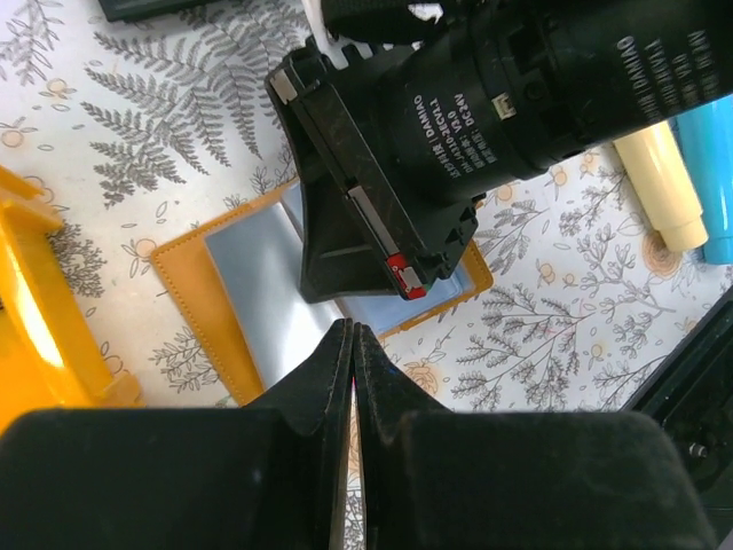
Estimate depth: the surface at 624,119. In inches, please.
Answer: 4.9
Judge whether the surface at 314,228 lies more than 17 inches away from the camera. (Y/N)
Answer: N
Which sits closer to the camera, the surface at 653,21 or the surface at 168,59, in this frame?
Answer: surface at 653,21
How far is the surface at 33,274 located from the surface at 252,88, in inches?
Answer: 5.9
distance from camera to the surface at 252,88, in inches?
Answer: 9.9
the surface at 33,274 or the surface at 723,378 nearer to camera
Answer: surface at 33,274
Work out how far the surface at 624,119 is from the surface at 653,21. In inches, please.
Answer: 1.0
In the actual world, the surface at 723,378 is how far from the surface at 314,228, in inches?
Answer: 13.5
